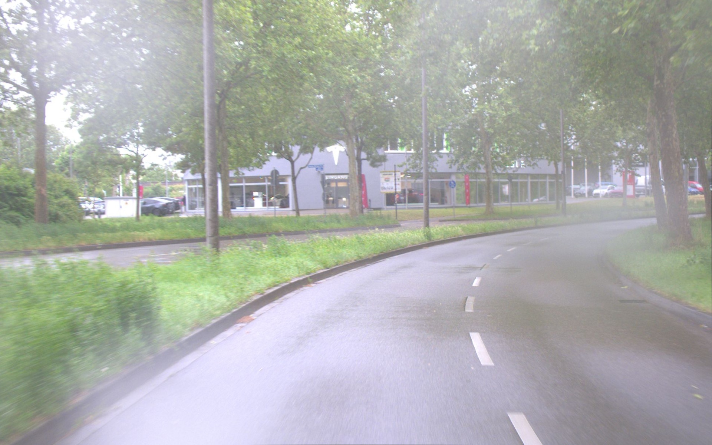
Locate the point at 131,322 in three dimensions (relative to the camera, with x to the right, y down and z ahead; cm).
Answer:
(-196, 91, 1120)

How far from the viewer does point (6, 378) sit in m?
7.86

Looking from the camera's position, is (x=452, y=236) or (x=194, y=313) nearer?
(x=194, y=313)

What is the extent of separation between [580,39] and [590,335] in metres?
17.6

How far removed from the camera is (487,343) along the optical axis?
14.6 metres

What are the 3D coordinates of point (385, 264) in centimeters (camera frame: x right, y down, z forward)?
(83, 120, 3316)

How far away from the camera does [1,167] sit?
187ft

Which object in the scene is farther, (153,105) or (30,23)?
(153,105)

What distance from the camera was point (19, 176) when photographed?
57.5 metres

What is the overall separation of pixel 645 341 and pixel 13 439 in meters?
9.43

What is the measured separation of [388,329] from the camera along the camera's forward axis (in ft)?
52.2

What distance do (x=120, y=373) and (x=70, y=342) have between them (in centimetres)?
127

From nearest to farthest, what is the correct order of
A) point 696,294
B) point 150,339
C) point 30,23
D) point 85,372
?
point 85,372, point 150,339, point 696,294, point 30,23

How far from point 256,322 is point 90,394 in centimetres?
738

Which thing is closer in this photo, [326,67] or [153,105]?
[153,105]

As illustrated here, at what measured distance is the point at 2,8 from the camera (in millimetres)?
38759

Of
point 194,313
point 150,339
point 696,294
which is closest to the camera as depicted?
point 150,339

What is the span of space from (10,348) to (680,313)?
1244cm

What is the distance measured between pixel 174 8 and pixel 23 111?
6616mm

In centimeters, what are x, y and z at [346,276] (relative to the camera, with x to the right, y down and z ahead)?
(-15, 124, 2743)

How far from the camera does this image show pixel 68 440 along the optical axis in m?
8.14

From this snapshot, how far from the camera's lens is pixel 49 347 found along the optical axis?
27.1ft

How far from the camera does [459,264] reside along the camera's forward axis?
33.3m
